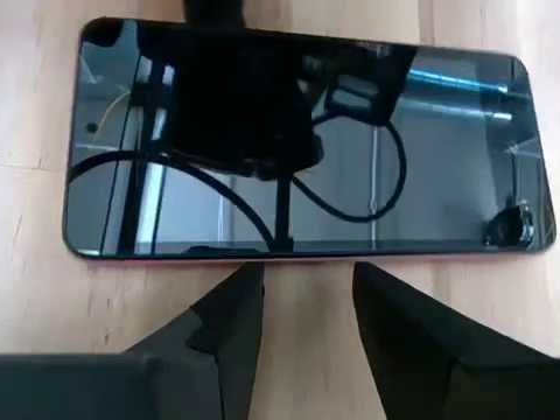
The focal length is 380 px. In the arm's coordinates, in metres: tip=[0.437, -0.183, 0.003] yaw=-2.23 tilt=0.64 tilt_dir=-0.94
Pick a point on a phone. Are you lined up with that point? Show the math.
Phone: pixel (272, 145)
Spot straight below the gripper: (311, 279)
Error right in the picture ≈ -0.012 m
Error up in the picture ≈ 0.037 m
Picture right, in the arm's axes = (cos(yaw), sin(yaw)) = (cos(-2.23), sin(-2.23)) = (-0.612, -0.790)
Picture up, in the arm's axes = (-sin(yaw), cos(yaw)) = (0.790, -0.612)
Move = error right × picture right + error up × picture up = -0.012 × (-0.612, -0.790) + 0.037 × (0.790, -0.612) = (0.037, -0.013) m
New position = tip + move = (0.437, -0.183) + (0.037, -0.013) = (0.474, -0.196) m
Distance to move = √(0.037² + (-0.013)²) = 0.039 m
Lined up (within 0.02 m)? 0.039 ≥ 0.02, so no
